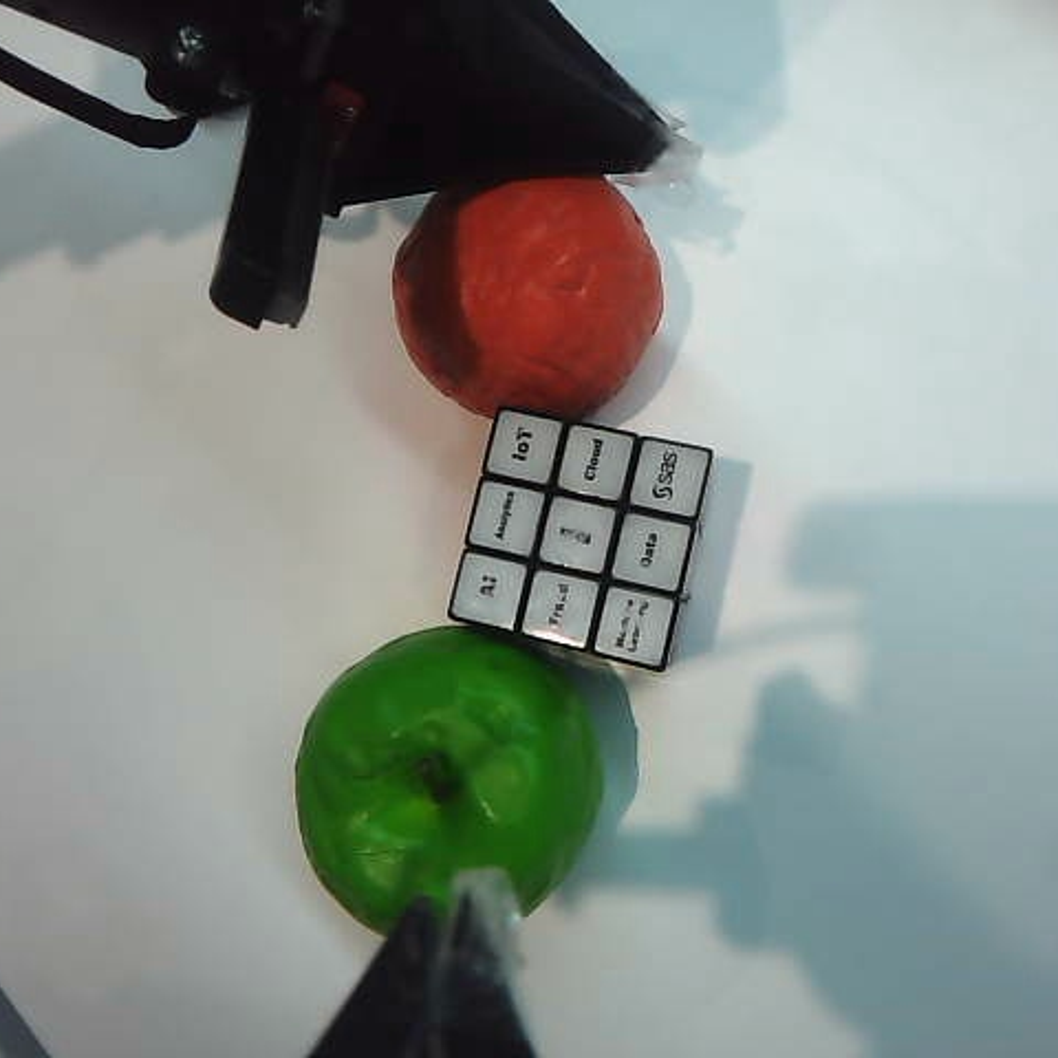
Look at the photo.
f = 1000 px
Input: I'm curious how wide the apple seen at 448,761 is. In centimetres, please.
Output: 7.7 centimeters
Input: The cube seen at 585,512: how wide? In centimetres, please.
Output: 5.5 centimeters
